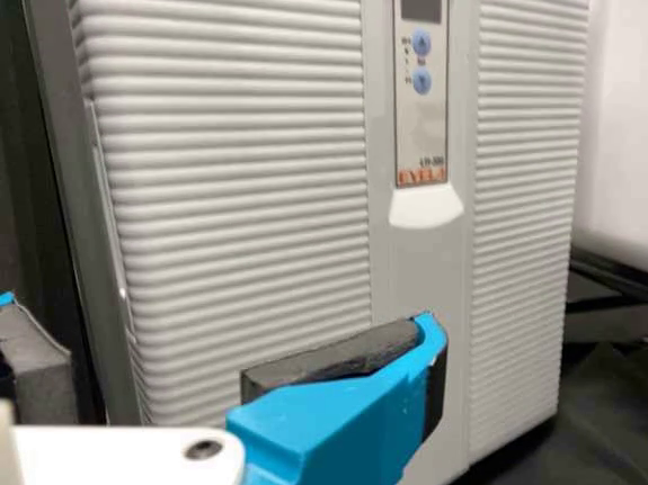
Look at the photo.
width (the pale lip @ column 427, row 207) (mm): 24
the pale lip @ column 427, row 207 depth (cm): 28.0
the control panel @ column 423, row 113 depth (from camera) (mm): 266
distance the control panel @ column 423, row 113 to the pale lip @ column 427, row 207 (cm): 5.0
